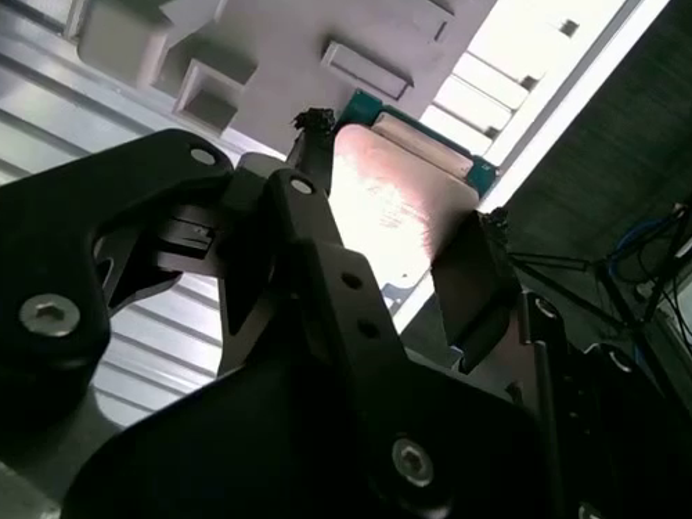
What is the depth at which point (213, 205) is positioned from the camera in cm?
10.3

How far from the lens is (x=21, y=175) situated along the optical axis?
407 millimetres

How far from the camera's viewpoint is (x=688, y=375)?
1050mm

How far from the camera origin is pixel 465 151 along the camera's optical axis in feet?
0.47

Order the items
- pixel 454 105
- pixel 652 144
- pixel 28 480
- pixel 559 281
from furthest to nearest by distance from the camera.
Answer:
pixel 559 281
pixel 652 144
pixel 454 105
pixel 28 480

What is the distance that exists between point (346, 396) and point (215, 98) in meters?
0.32

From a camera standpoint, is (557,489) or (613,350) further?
(613,350)

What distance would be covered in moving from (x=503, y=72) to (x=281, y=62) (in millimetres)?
142

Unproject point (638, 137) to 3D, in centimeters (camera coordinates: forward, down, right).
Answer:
(119.8, -27.2, 65.5)

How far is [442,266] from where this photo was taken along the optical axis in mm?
155

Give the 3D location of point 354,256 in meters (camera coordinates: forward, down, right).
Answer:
(0.093, -0.001, 0.002)

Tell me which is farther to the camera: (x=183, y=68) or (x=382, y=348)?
(x=183, y=68)

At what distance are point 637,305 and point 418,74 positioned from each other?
1.00 metres

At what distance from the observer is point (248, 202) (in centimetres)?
10.7

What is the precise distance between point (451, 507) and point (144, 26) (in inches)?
7.93

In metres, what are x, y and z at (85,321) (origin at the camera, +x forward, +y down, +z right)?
(0.066, 0.007, -0.031)

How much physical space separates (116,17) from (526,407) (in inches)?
7.72

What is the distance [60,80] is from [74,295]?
0.36 m

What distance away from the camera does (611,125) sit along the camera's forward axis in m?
1.19

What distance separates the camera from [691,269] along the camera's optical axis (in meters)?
1.24

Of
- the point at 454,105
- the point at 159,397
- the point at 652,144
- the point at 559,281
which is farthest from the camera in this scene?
the point at 559,281

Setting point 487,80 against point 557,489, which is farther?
point 487,80

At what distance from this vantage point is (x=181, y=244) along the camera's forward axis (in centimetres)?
10.4
